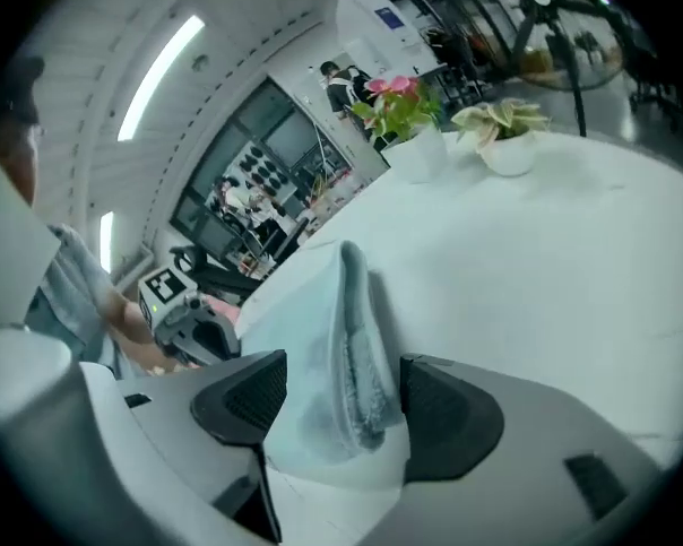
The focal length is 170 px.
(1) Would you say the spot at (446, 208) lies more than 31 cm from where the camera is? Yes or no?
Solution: No
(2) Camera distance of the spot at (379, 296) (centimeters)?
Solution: About 15.5 cm.
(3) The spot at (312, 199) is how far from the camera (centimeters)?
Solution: Estimated at 275.3 cm.
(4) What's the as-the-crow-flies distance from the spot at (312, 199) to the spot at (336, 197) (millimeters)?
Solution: I get 483 mm.
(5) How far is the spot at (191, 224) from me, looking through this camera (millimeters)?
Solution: The spot at (191, 224) sits about 2920 mm away.
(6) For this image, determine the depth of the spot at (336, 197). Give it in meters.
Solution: 2.513 m or so.
